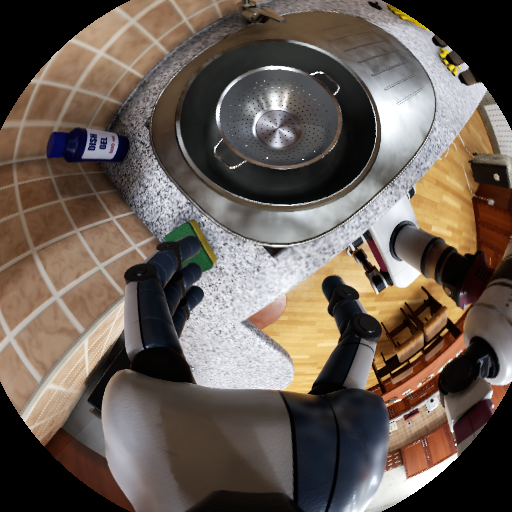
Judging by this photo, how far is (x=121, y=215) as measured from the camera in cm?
26.6

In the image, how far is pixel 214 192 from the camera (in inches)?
11.01

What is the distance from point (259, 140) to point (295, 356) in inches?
79.25

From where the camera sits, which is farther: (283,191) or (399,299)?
(399,299)

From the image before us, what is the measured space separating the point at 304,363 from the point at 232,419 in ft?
7.309

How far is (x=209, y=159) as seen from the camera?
35.6 cm

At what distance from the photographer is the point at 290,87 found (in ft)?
0.801

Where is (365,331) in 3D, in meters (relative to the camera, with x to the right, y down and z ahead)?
(0.058, 0.040, 0.073)

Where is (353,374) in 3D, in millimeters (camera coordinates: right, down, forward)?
(40, 48, 50)

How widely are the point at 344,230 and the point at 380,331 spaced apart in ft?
0.815

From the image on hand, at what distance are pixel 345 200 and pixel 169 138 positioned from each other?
13.59 inches

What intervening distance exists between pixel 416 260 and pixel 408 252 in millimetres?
55

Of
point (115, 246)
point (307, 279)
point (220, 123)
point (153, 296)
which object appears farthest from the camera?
point (307, 279)

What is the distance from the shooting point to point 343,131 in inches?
12.50

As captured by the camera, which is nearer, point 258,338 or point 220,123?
point 220,123

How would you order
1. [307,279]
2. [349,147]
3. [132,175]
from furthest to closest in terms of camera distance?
[307,279], [349,147], [132,175]

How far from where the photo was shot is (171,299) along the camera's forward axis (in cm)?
9.3

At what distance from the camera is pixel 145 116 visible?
0.731 ft

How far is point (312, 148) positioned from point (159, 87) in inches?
14.49

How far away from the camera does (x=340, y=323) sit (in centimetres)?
9.3

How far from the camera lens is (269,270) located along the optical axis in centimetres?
32.7

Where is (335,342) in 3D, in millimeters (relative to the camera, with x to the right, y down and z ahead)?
(869, 946, 1577)

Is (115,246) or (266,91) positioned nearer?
(115,246)
